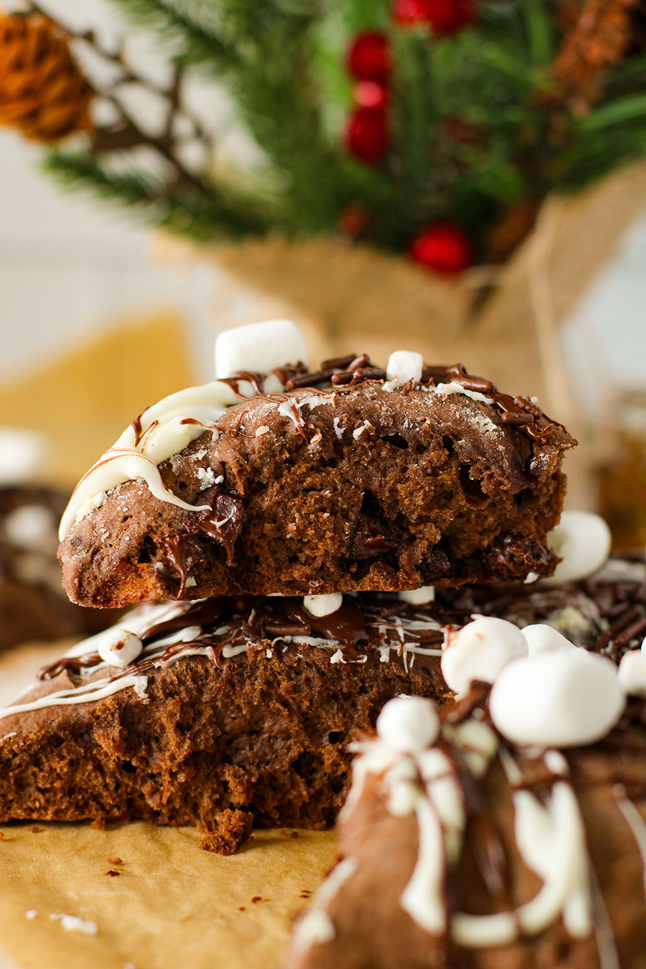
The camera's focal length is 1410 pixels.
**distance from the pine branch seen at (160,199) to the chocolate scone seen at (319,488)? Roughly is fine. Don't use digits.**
one hundred forty-seven millimetres

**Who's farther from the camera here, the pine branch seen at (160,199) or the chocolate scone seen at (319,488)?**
the pine branch

